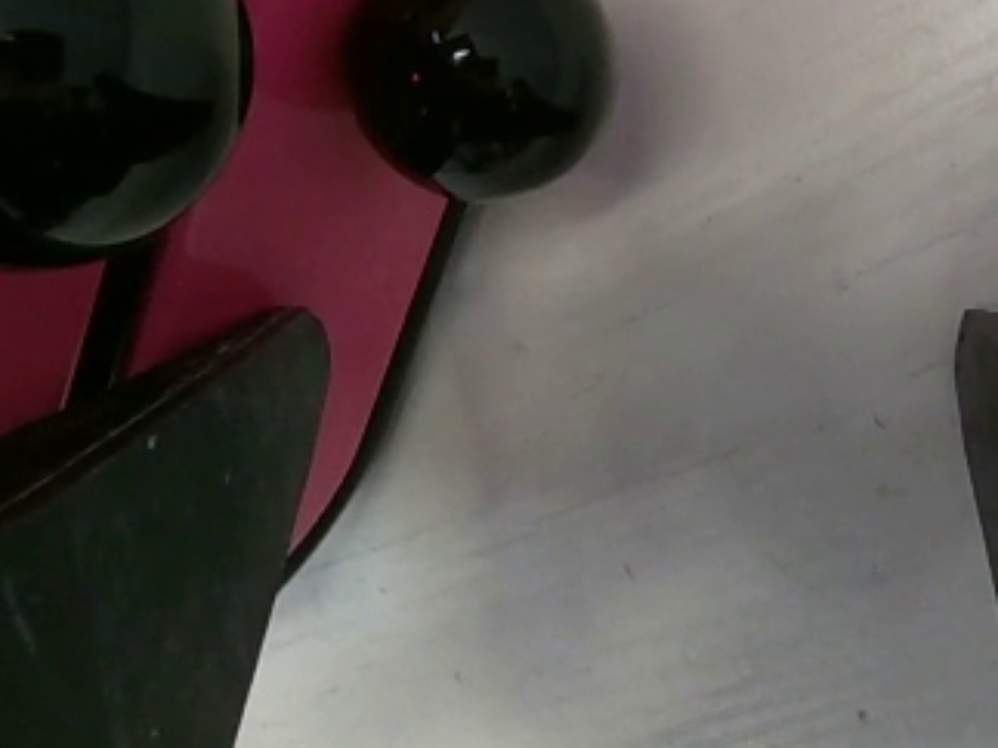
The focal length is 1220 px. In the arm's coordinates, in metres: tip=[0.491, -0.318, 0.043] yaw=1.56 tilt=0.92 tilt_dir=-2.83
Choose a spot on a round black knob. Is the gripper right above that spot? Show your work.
Round black knob: pixel (4, 32)
Going straight down, the gripper lands at: (696, 318)
Error right in the image: about -0.005 m
Error up in the image: about 0.029 m
Image right, in the arm's axes = (cos(yaw), sin(yaw)) = (cos(1.56), sin(1.56)) = (0.011, 1.000)
Image up, in the arm's axes = (-sin(yaw), cos(yaw)) = (-1.000, 0.011)
Move = error right * image right + error up * image up = -0.005 * (0.011, 1.000) + 0.029 * (-1.000, 0.011) = (-0.029, -0.005) m
New position = tip + move = (0.491, -0.318) + (-0.029, -0.005) = (0.462, -0.323) m
Distance to move = sqrt((-0.029)^2 + (-0.005)^2) = 0.029 m
Lined up (within 0.02 m)? 0.029 >= 0.02, so no
